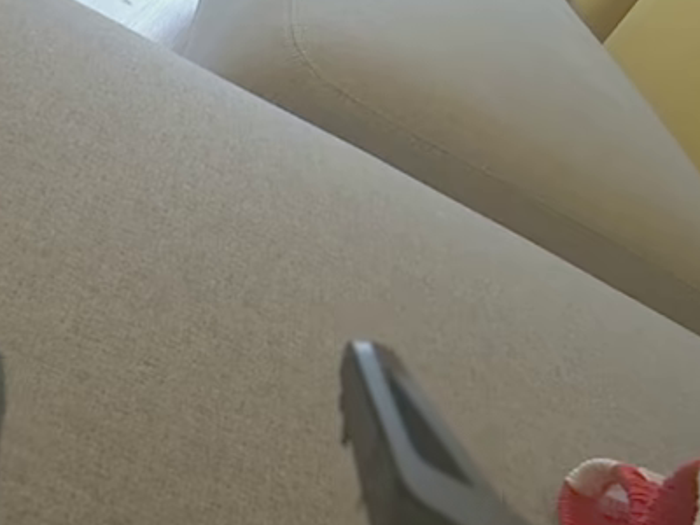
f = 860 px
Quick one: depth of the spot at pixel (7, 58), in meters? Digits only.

0.359

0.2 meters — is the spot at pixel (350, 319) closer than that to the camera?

no

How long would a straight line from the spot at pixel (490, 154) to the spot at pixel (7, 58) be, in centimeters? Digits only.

45.1

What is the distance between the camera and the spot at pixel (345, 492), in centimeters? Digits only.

26.9

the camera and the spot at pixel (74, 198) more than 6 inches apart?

yes

